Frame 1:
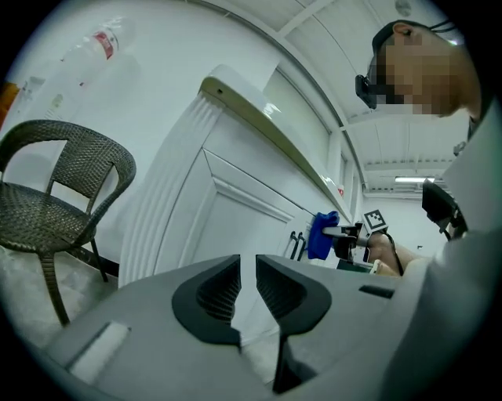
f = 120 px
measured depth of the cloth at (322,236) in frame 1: 33 centimetres
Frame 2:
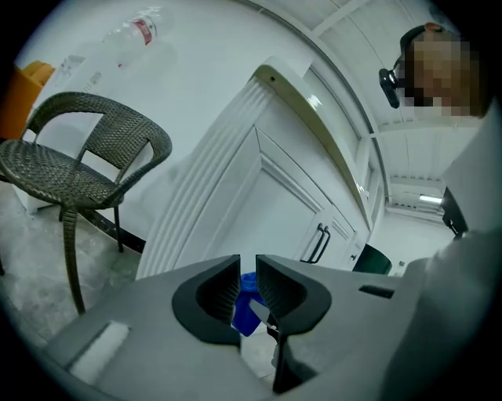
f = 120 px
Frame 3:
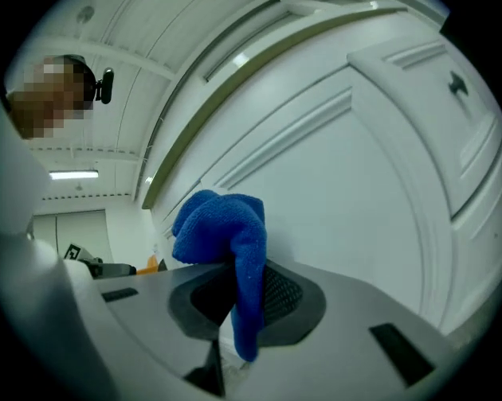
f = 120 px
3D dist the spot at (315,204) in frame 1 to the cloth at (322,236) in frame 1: 11 centimetres
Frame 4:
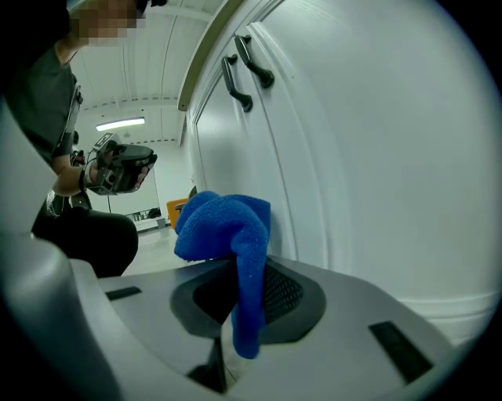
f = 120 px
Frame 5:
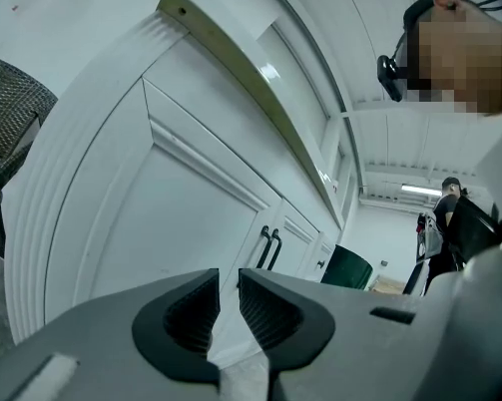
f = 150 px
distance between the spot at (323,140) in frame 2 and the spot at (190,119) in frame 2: 27 centimetres
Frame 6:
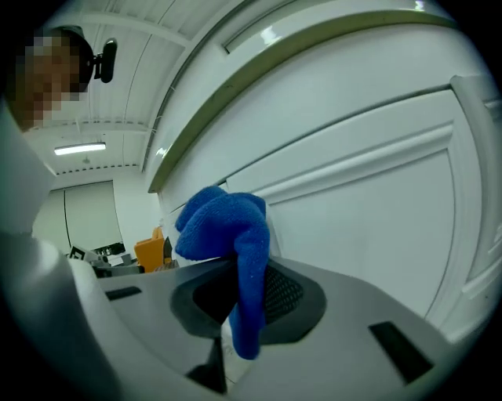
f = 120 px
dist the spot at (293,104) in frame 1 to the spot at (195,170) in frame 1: 183 centimetres
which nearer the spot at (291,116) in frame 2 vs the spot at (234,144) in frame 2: the spot at (234,144) in frame 2
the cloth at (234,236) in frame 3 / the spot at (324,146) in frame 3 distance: 13 centimetres
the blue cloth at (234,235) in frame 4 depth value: 8 centimetres
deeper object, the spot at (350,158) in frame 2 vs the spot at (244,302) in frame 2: the spot at (350,158) in frame 2
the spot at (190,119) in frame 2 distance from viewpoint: 14 centimetres
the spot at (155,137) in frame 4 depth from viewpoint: 304 centimetres
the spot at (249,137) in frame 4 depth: 13 centimetres
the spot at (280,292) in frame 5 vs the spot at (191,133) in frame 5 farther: the spot at (191,133) in frame 5
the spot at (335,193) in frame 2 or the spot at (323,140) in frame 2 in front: the spot at (323,140) in frame 2
